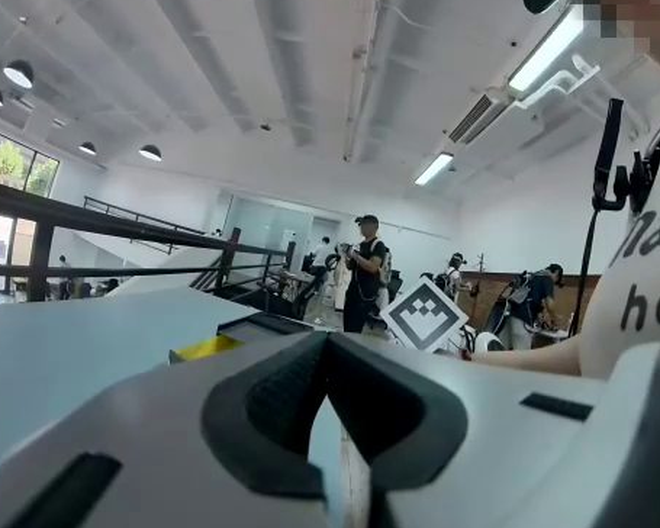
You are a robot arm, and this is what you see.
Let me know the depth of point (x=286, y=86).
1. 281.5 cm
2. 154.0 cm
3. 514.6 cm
1. 281.5 cm
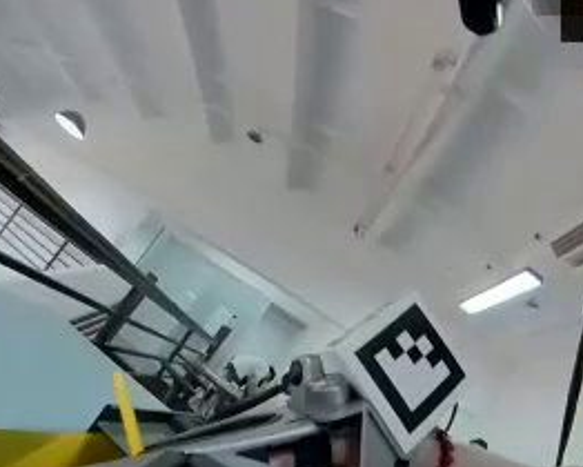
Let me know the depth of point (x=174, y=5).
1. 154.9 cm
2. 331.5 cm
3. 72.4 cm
2. 331.5 cm
